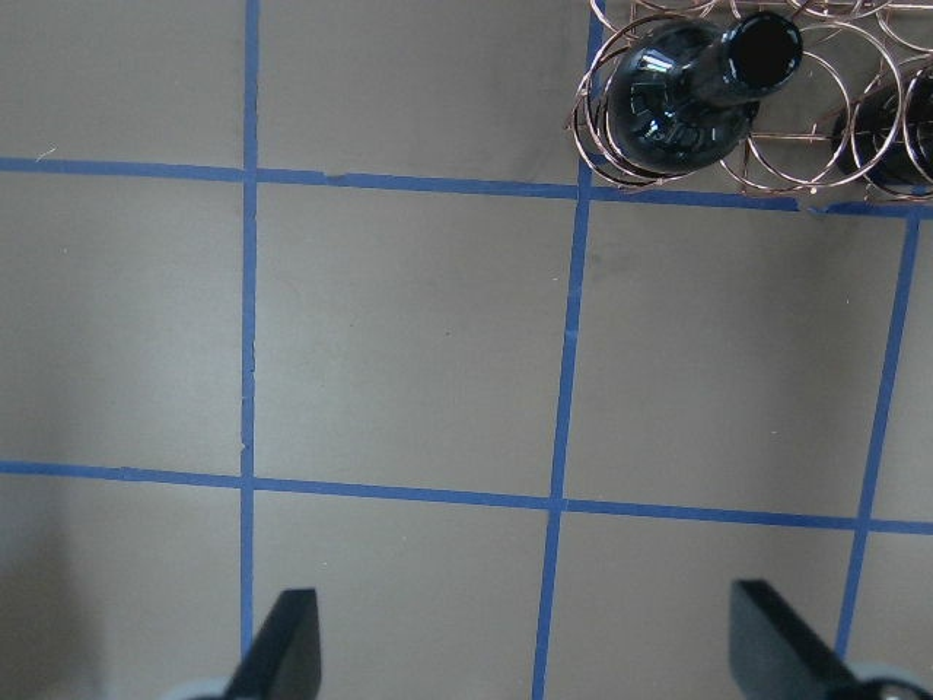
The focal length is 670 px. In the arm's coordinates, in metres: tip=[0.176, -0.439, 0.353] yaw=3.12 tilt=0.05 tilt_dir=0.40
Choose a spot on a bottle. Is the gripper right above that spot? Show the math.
Bottle: at (685, 88)
Spot straight below the gripper: (510, 372)
Error right in the image: about 0.075 m
Error up in the image: about 0.152 m
Image right, in the arm's axes = (cos(yaw), sin(yaw)) = (cos(3.12), sin(3.12)) = (-1.000, 0.022)
Image up, in the arm's axes = (-sin(yaw), cos(yaw)) = (-0.022, -1.000)
Move = error right * image right + error up * image up = 0.075 * (-1.000, 0.022) + 0.152 * (-0.022, -1.000) = (-0.078, -0.150) m
Target = tip + move = (0.176, -0.439) + (-0.078, -0.150) = (0.098, -0.589) m
Length of the move = sqrt((-0.078)^2 + (-0.150)^2) = 0.169 m
Lined up (within 0.02 m)? 0.169 >= 0.02, so no
